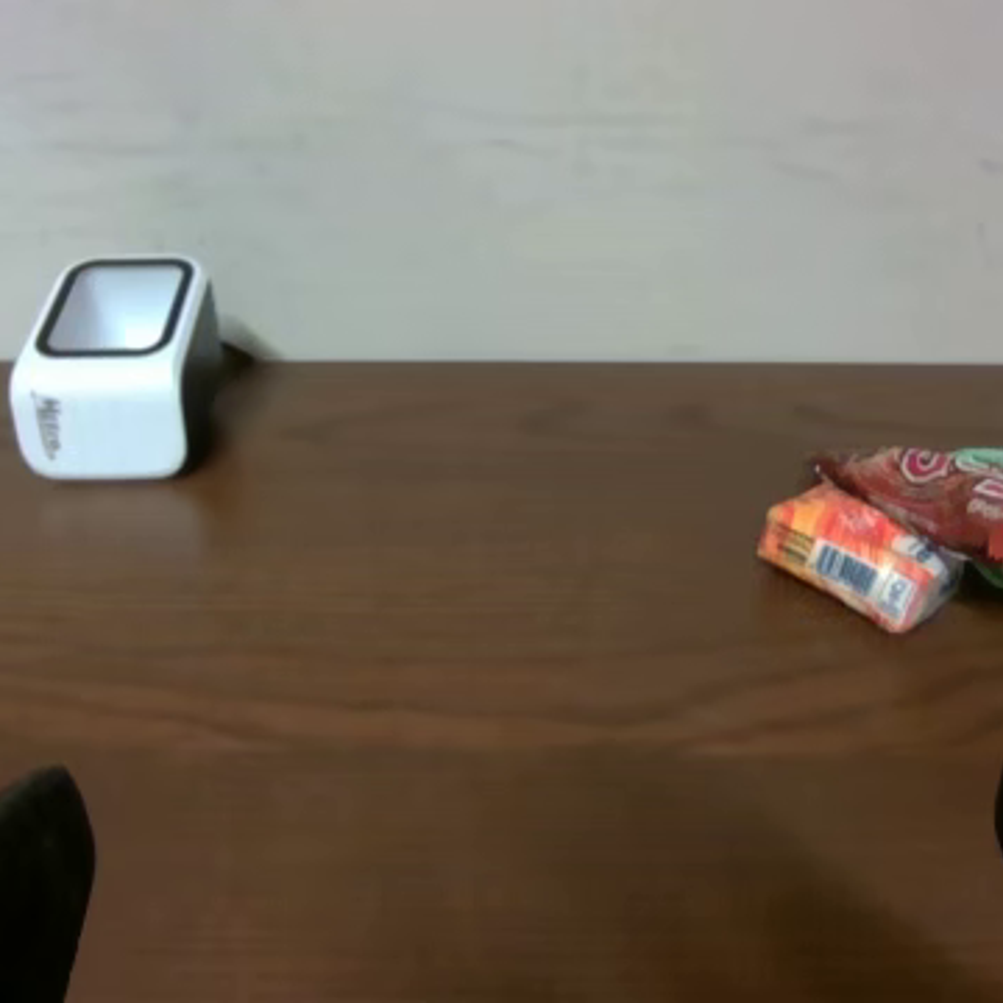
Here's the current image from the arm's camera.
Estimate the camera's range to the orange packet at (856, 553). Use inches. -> around 14.9 inches
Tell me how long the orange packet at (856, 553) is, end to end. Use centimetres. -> around 7.9 centimetres
